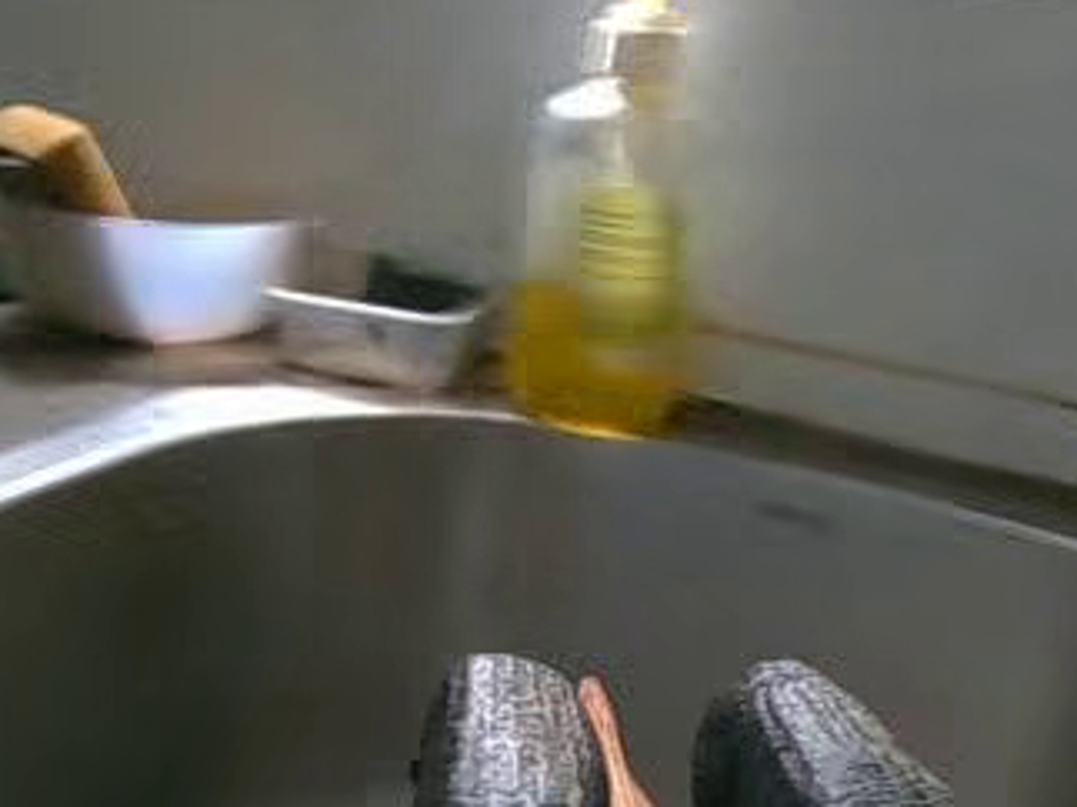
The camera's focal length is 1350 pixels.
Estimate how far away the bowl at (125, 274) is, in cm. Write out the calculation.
True span ≈ 10.7 cm
Endpoints: (4, 265), (270, 286)
Span in the image = √((270 - 4)² + (286 - 265)²) = 267 px
Depth = focal length × true span / span in the image = 1350 × 10.7 / 267 = 54.1 cm
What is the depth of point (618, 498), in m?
0.523
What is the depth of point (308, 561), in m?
0.500
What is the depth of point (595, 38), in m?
0.531
